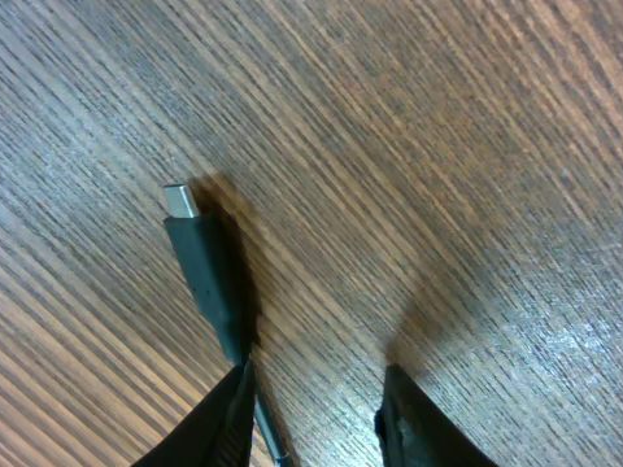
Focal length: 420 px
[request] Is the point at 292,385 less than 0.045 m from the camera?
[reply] Nope
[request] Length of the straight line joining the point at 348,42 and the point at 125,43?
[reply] Around 0.042 m
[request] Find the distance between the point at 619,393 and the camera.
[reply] Around 0.084 m
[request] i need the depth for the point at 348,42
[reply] Around 0.072 m
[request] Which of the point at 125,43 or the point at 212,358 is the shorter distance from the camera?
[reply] The point at 125,43
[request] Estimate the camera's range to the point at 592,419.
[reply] Around 0.087 m
